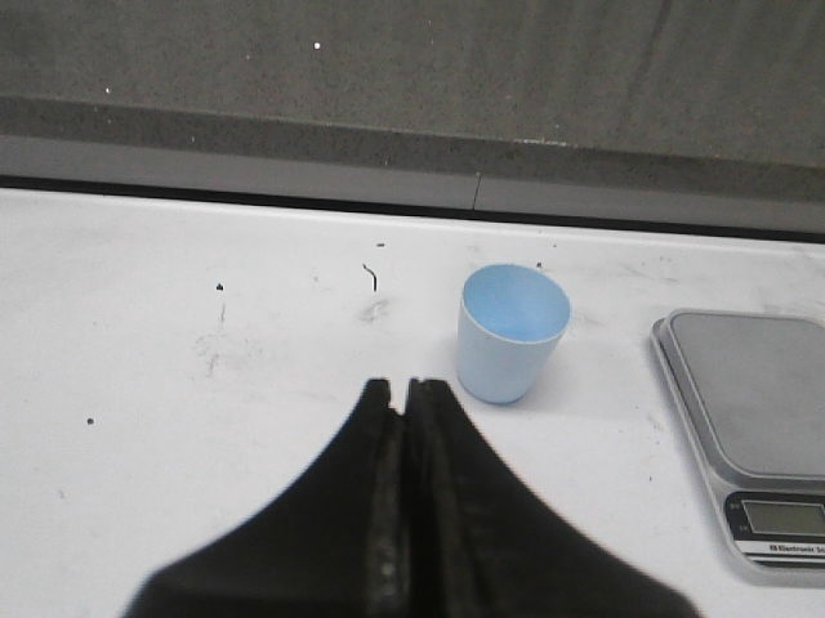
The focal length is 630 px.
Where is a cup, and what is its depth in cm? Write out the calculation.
Pixel: (513, 316)
Endpoints: (468, 391), (535, 270)
Span in the image = √((535 - 468)² + (391 - 270)²) = 138 px
Real span ≈ 10.0 cm
Distance from the camera = focal length · real span / span in the image = 630 · 10.0 / 138 = 45.7 cm
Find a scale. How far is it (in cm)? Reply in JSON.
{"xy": [745, 372], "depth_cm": 45.8}
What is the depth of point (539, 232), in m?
0.617
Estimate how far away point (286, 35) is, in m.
0.657
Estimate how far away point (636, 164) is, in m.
0.573
